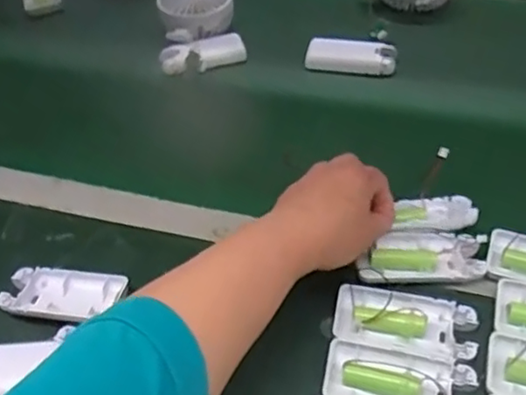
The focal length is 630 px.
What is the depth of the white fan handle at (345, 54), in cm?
67.3
